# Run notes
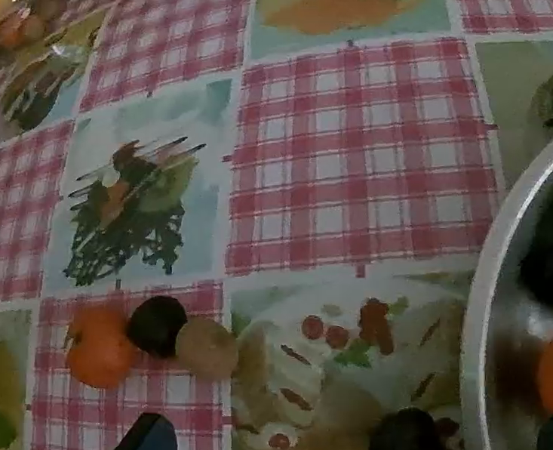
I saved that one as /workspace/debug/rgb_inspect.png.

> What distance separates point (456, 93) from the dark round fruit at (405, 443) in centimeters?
Approx. 16.0 centimetres
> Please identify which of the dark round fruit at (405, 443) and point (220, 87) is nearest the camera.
The dark round fruit at (405, 443)
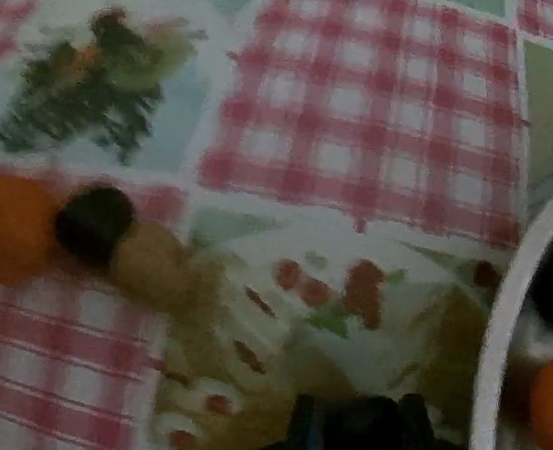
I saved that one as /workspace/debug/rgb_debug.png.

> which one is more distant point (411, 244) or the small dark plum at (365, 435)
Point (411, 244)
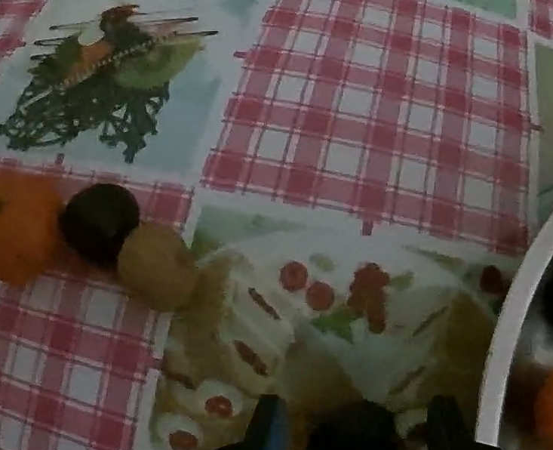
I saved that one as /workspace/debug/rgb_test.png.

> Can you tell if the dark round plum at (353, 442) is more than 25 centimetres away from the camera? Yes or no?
No
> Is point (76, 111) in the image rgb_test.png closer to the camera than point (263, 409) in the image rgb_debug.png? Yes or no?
No
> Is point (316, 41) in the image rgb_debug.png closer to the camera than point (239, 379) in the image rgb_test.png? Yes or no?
No
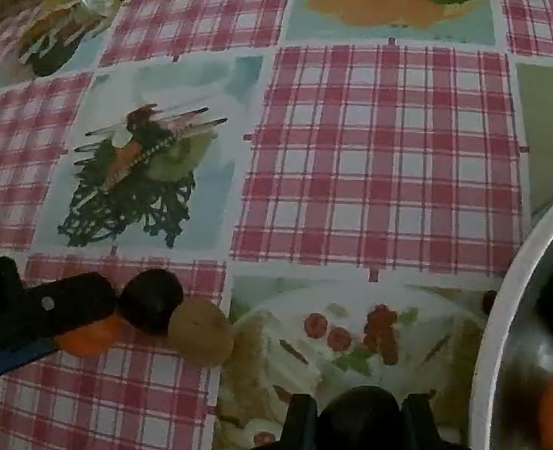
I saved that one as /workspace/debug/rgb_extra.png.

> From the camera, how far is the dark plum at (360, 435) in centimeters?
Approx. 10.7 centimetres
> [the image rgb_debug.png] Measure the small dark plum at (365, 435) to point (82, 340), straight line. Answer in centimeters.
Approx. 10.0 centimetres
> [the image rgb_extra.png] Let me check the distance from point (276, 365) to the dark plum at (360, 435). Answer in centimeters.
Approx. 7.0 centimetres
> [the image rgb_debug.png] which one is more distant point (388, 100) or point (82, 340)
Point (388, 100)
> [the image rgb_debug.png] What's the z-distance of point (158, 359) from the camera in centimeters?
Approx. 14.4 centimetres
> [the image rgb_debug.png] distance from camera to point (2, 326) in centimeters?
Approx. 14.9 centimetres
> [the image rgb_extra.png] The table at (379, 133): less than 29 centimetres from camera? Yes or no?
Yes
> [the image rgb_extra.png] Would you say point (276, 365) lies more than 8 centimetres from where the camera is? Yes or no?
Yes
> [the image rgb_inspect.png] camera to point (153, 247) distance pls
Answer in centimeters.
Approx. 22.7 centimetres
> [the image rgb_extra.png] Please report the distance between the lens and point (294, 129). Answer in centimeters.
Approx. 21.6 centimetres
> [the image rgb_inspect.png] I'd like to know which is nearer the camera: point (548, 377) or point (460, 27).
Point (548, 377)
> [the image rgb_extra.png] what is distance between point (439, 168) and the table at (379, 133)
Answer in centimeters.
Approx. 3.2 centimetres
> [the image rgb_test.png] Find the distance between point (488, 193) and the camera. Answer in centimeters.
Approx. 16.2 centimetres
